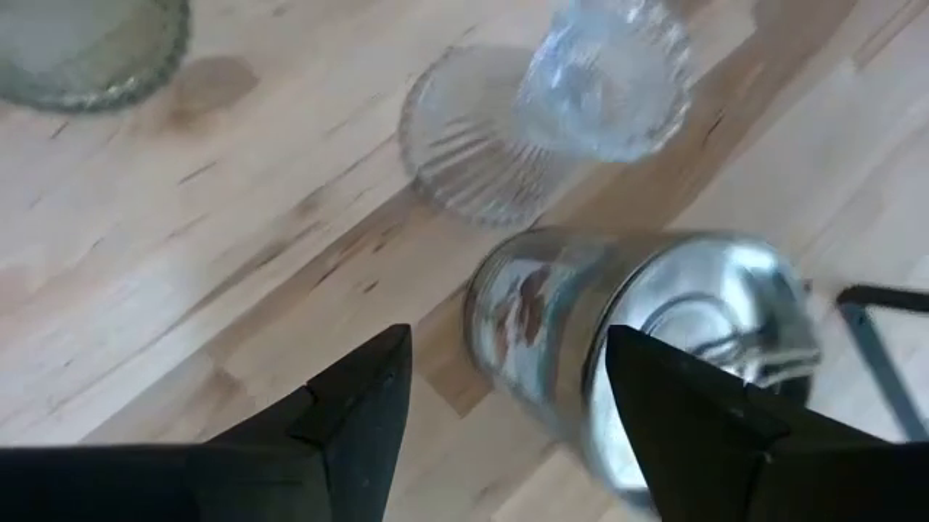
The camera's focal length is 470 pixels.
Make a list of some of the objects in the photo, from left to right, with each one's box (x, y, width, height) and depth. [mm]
1. clear ribbed glass: [0, 0, 190, 113]; 143 mm
2. black metal stand: [836, 284, 93, 157]; 261 mm

